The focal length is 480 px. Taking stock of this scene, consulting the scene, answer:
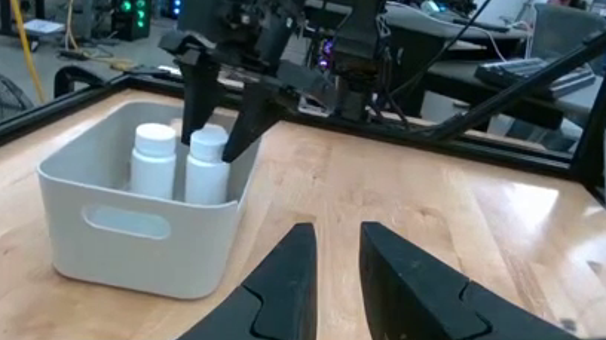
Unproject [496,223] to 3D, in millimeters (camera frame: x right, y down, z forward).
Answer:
(220, 61, 554)

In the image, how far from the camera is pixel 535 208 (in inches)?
24.05

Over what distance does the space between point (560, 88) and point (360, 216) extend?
679mm

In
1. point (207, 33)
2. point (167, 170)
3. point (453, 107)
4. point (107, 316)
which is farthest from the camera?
point (453, 107)

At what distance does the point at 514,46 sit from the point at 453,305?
1.40 meters

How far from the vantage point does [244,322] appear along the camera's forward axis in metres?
0.06

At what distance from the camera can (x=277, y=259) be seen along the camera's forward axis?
3.37 inches

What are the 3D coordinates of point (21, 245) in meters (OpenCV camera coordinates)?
(-0.219, 0.059, 0.368)

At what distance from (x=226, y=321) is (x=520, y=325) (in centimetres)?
3.8

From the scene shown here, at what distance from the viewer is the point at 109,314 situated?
0.32 meters

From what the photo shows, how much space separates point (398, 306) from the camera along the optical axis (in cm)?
7.9

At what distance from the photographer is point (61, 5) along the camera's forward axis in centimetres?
363.3

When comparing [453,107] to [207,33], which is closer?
[207,33]

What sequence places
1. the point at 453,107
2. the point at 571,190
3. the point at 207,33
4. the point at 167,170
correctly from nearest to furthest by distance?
the point at 207,33 → the point at 167,170 → the point at 571,190 → the point at 453,107

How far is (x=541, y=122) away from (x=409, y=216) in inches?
27.04

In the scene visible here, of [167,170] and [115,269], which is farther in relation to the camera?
[167,170]

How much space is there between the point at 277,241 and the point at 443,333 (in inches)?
15.00

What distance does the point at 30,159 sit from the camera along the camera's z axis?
49.9 centimetres

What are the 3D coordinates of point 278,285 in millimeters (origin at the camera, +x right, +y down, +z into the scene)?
(-4, 18, 75)

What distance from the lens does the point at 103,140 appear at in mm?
428

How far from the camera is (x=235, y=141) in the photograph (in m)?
0.42

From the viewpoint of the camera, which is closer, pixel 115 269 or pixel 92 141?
pixel 115 269

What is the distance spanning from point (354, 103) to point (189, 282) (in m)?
0.48
